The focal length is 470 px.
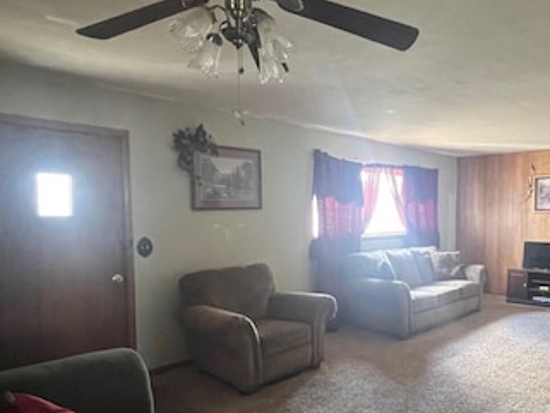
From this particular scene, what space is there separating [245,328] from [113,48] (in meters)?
1.95

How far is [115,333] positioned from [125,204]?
99 cm

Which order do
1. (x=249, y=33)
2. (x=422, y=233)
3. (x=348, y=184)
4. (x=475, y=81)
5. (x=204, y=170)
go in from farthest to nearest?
(x=422, y=233), (x=348, y=184), (x=204, y=170), (x=475, y=81), (x=249, y=33)

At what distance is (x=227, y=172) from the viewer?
4575mm

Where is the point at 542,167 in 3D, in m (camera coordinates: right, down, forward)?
(3.95, -0.60, 6.27)

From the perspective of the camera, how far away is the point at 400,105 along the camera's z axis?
12.9 feet

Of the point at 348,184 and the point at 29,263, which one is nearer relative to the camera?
the point at 29,263

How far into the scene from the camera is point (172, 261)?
13.8 feet

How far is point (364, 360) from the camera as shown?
4.04 meters

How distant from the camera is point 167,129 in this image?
4.23 meters

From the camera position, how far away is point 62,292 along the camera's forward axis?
3.64 m

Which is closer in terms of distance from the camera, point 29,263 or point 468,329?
point 29,263

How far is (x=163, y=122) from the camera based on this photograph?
422 cm

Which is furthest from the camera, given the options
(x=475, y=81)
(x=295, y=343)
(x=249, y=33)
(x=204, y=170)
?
(x=204, y=170)

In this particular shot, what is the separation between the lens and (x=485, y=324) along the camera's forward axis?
198 inches

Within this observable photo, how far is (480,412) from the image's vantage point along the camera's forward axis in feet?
9.15

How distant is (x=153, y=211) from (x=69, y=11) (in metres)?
1.89

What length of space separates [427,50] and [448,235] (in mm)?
5343

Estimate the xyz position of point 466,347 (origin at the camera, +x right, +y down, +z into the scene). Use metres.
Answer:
(1.91, 1.40, 4.24)

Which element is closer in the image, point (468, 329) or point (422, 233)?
point (468, 329)

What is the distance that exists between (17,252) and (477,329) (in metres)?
4.26

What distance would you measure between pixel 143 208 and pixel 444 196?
494cm

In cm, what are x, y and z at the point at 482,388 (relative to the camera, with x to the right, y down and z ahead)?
(157, 138, 319)
